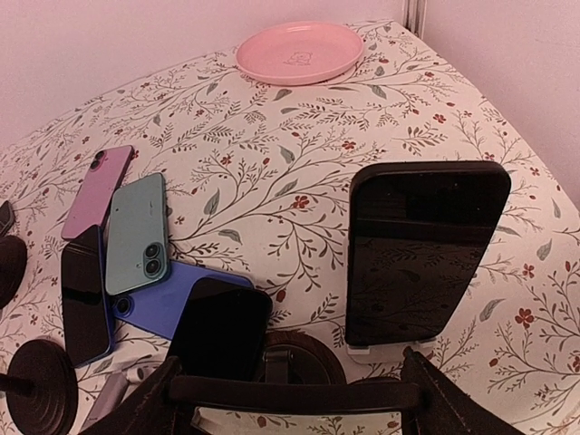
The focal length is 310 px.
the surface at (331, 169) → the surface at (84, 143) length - 0.40 meters.
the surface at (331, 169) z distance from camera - 0.31 meters.
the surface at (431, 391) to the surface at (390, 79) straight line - 0.42 meters.
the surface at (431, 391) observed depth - 0.07 meters.
